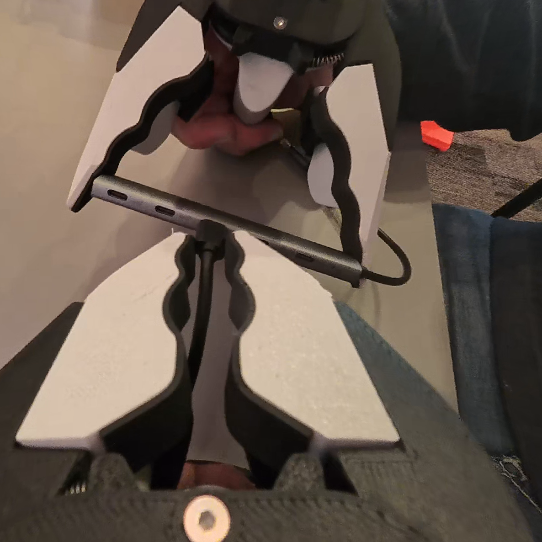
**which of pixel 247,305 and pixel 31,99 does the camera see from farther away
Tell me briefly.**
Pixel 31,99 lies farther out.

**Compute the depth difference, pixel 505,219 minus pixel 191,432. Tell me briefly.**
That's about 8.0 in.

**depth of pixel 190,98
Tell me briefly.**
7.3 in or so.

**farther from camera: pixel 305,210 than pixel 480,264?**
nope

**Calculate the distance from pixel 31,99 to pixel 505,219. Tell me briefly.**
They're about 16.7 in apart.

